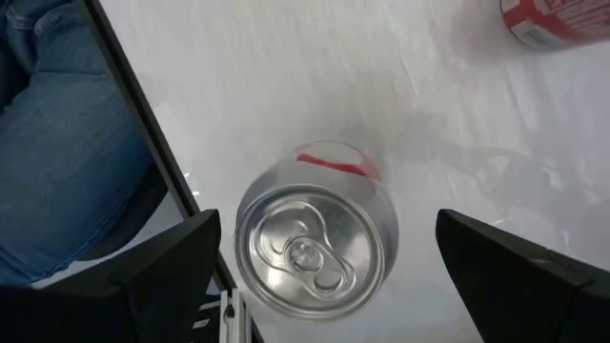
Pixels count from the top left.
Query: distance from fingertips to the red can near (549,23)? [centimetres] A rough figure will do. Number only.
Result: 14
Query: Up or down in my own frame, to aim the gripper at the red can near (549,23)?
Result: up
